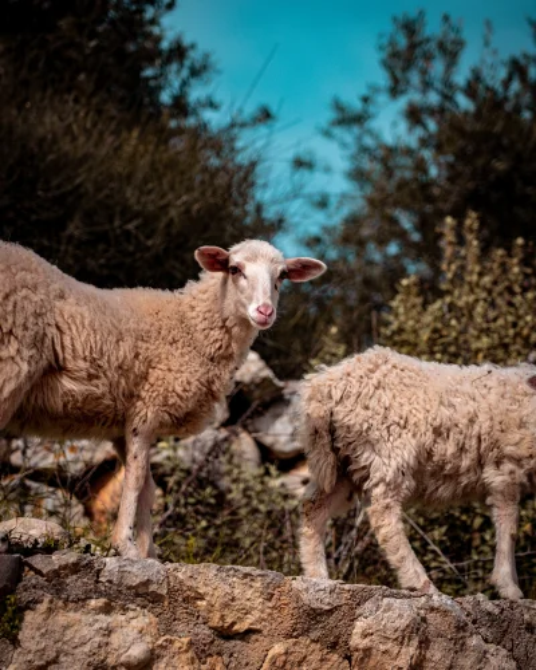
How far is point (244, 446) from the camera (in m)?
15.539
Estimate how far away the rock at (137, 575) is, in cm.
751.2
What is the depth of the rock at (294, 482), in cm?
1554.7
